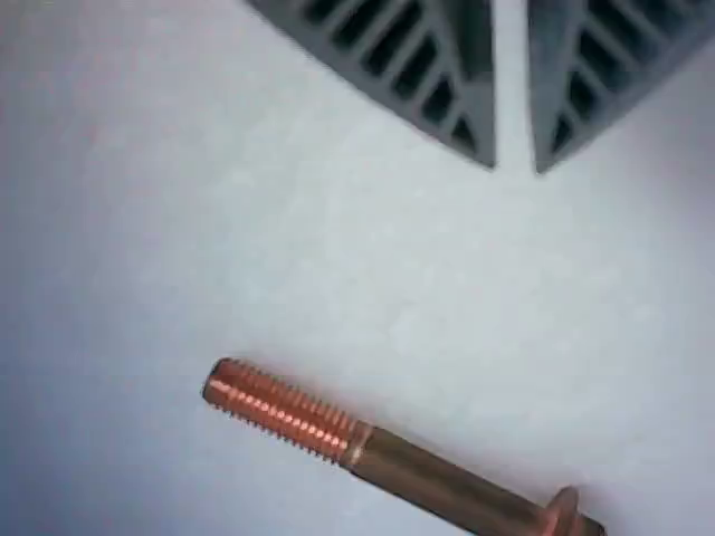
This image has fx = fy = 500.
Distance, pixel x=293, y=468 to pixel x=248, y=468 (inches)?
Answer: 0.6 in
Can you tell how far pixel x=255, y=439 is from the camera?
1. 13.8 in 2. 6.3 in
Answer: 2
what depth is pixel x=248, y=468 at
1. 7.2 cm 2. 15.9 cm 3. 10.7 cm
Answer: 2
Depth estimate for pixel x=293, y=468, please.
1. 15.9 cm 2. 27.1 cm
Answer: 1
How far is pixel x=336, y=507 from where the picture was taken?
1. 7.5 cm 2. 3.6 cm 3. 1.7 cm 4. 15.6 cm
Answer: 4
